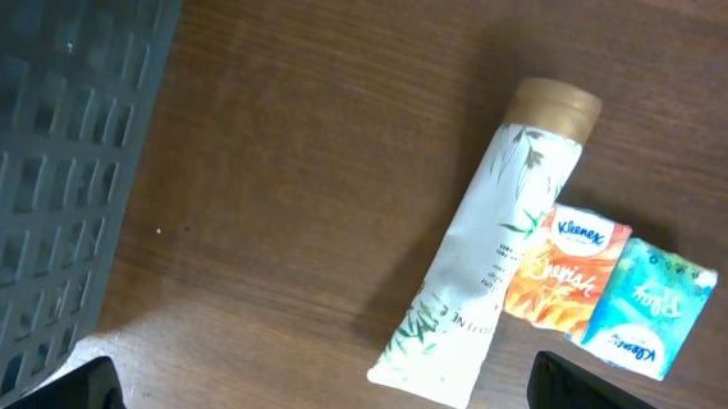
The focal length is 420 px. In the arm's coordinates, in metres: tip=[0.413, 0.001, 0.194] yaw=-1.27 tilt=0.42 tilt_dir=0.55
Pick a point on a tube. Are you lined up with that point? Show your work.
Tube: pixel (433, 357)
Going straight down, the gripper lands at: (356, 264)
Error right in the picture ≈ 0.050 m
Error up in the picture ≈ -0.054 m
Picture right, in the arm's axes = (cos(yaw), sin(yaw)) = (cos(-1.27), sin(-1.27)) = (0.296, -0.955)
Picture up, in the arm's axes = (-sin(yaw), cos(yaw)) = (0.955, 0.296)
Move = error right × picture right + error up × picture up = 0.050 × (0.296, -0.955) + (-0.054) × (0.955, 0.296) = (-0.037, -0.064) m
Target = tip + move = (0.413, 0.001) + (-0.037, -0.064) = (0.376, -0.063) m
Distance to move = √((-0.037)² + (-0.064)²) = 0.074 m
Lined up (within 0.02 m)? 0.074 ≥ 0.02, so no
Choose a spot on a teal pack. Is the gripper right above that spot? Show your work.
Teal pack: pixel (660, 286)
Going straight down, the gripper lands at: (356, 264)
Error right in the picture ≈ 0.183 m
Error up in the picture ≈ -0.007 m
Picture right, in the arm's axes = (cos(yaw), sin(yaw)) = (cos(-1.27), sin(-1.27)) = (0.296, -0.955)
Picture up, in the arm's axes = (-sin(yaw), cos(yaw)) = (0.955, 0.296)
Move = error right × picture right + error up × picture up = 0.183 × (0.296, -0.955) + (-0.007) × (0.955, 0.296) = (0.047, -0.177) m
Target = tip + move = (0.413, 0.001) + (0.047, -0.177) = (0.460, -0.176) m
Distance to move = √(0.047² + (-0.177)²) = 0.183 m
Lined up (within 0.02 m)? 0.183 ≥ 0.02, so no
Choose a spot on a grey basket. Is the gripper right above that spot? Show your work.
Grey basket: pixel (40, 69)
Going straight down, the gripper lands at: (356, 264)
Error right in the picture ≈ -0.128 m
Error up in the picture ≈ 0.096 m
Picture right, in the arm's axes = (cos(yaw), sin(yaw)) = (cos(-1.27), sin(-1.27)) = (0.296, -0.955)
Picture up, in the arm's axes = (-sin(yaw), cos(yaw)) = (0.955, 0.296)
Move = error right × picture right + error up × picture up = -0.128 × (0.296, -0.955) + 0.096 × (0.955, 0.296) = (0.054, 0.151) m
Target = tip + move = (0.413, 0.001) + (0.054, 0.151) = (0.467, 0.152) m
Distance to move = √(0.054² + 0.151²) = 0.160 m
Lined up (within 0.02 m)? 0.160 ≥ 0.02, so no
